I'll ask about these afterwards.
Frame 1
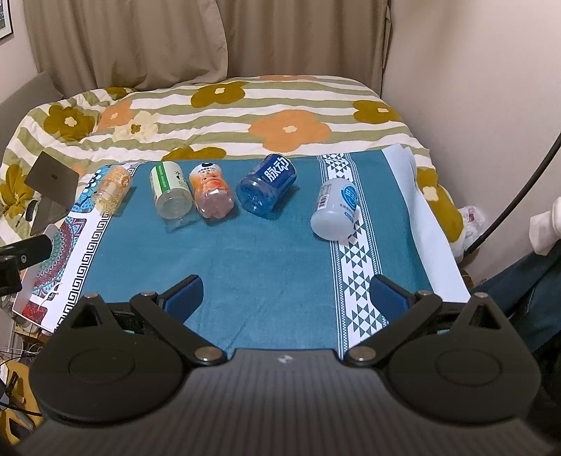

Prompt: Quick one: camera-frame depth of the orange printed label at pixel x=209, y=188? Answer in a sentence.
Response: Its depth is about 0.365 m.

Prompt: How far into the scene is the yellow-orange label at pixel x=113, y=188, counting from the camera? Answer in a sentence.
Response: It's 0.393 m away.

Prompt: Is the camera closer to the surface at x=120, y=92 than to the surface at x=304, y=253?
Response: No.

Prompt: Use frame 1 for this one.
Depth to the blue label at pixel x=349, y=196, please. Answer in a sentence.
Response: I'd estimate 0.357 m.

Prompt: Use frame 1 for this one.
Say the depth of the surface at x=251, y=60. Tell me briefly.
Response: Approximately 1.297 m.

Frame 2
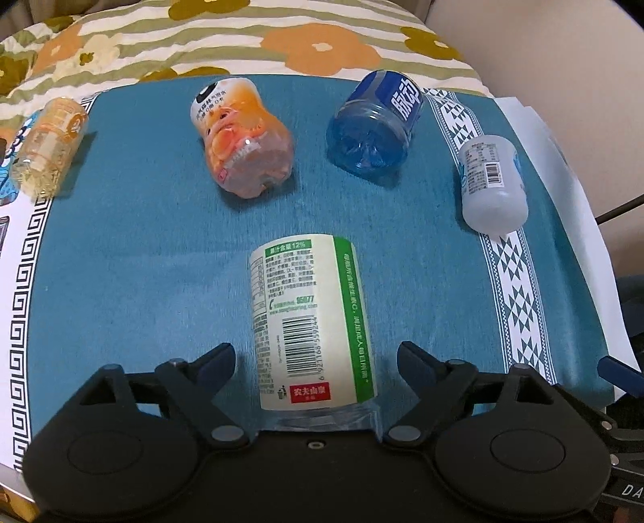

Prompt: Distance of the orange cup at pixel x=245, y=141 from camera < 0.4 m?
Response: Yes.

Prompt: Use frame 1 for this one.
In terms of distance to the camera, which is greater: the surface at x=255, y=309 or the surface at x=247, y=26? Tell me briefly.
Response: The surface at x=247, y=26.

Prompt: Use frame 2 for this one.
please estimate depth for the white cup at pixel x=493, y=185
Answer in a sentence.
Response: That's 0.195 m.

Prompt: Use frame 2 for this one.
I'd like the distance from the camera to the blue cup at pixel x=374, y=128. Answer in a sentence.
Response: I'd say 0.190 m.

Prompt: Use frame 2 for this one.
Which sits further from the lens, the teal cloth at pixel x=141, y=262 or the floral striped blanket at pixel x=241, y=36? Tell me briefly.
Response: The floral striped blanket.

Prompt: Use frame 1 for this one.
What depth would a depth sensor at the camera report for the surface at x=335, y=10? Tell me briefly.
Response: Roughly 1.078 m.

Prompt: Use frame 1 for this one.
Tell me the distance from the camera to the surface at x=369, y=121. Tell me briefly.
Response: 0.923 m, roughly.

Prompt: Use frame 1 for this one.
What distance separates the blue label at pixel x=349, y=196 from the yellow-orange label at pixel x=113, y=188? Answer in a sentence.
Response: I get 0.397 m.

